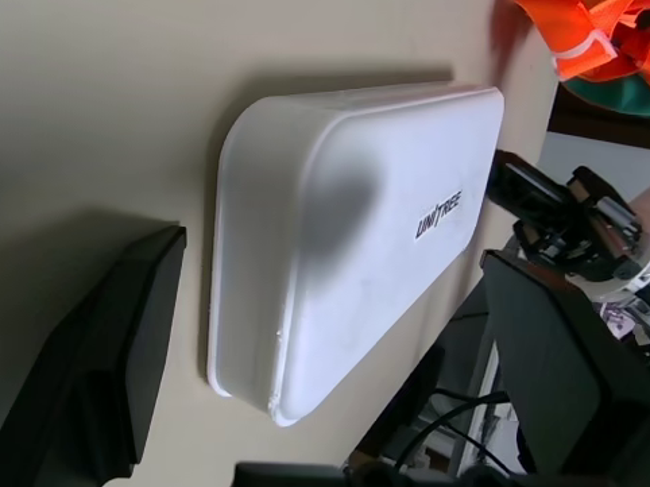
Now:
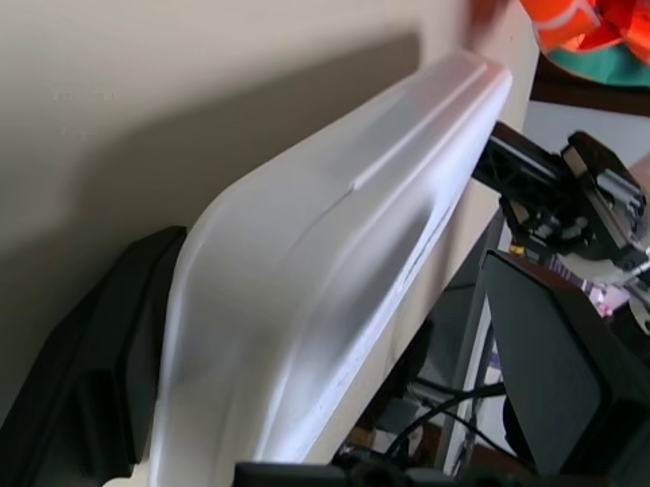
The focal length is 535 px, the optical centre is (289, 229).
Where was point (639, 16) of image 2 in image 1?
out of view
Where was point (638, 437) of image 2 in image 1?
on the gripper
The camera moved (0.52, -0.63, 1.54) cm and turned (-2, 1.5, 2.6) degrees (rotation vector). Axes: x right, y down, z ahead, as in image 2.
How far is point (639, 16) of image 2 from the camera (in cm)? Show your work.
In image 1: out of view, so can't triangulate
Depth by eye: about 27.6 cm
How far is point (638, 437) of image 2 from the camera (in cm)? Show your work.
In image 1: it moves with the camera, so can't triangulate
Depth by eye: about 7.8 cm
